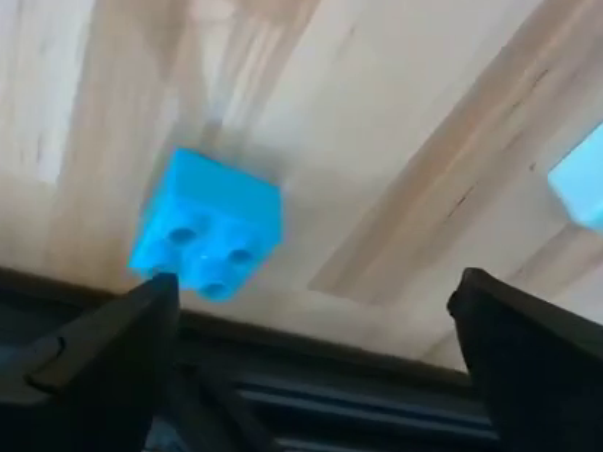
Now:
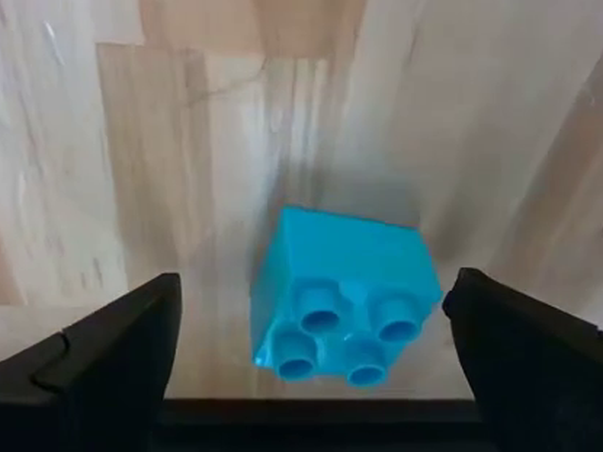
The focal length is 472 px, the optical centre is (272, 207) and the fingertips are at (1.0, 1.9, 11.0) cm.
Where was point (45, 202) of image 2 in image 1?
[12, 69]
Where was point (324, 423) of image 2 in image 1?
[190, 330]
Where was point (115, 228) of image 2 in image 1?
[67, 112]
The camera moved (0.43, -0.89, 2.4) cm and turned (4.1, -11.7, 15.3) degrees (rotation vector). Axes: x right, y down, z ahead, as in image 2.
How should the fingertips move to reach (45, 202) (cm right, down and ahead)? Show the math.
Match in image 1: (12, 69)
Lens distortion: small
Without the rotation = (12, 69) rotated by (-4.1, 11.7, -15.3) degrees = (108, 169)
Parallax in x = 108 − 45 = 63 px
Pixels from centre = 108 − 272 = -164 px
Depth = (focal length × move right − pixels from centre × move ahead) / parallax = (472 × 0.43 − (-164) × 2.4) / 63 = (202.96 − (-393.6)) / 63 = 596.56 / 63 = 9.5 cm
Right of the camera = (x − centre x) × depth / focal length = (45 − 272) × 9.5 / 472 = -4.6 cm
Down from the camera = (y − centre y) × depth / focal length = (202 − 207) × 9.5 / 472 = -0.1 cm
Offset = (right, down, depth) − fingertips = (-4.6, -0.1, 9.5) − (1.0, 1.9, 11.0) = (-5.6, -2.0, -1.5) cm
Between the fingers? no
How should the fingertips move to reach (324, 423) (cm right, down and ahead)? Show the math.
Match in image 1: (190, 330)
Lens distortion: small
Without the rotation = (190, 330) rotated by (-4.1, 11.7, -15.3) degrees = (326, 370)
Parallax in y = 370 − 423 = -53 px
Pixels from centre = 370 − 207 = 163 px
Depth = (focal length × move down − pixels from centre × move ahead) / parallax = (472 × (-0.89) − 163 × 2.4) / (-53) = (-420.08 − 391.2) / (-53) = -811.28 / (-53) = 15.3 cm
Right of the camera = (x − centre x) × depth / focal length = (324 − 272) × 15.3 / 472 = 1.7 cm
Down from the camera = (y − centre y) × depth / focal length = (423 − 207) × 15.3 / 472 = 7.0 cm
Offset = (right, down, depth) − fingertips = (1.7, 7.0, 15.3) − (1.0, 1.9, 11.0) = (0.7, 5.1, 4.3) cm
Between the fingers? no
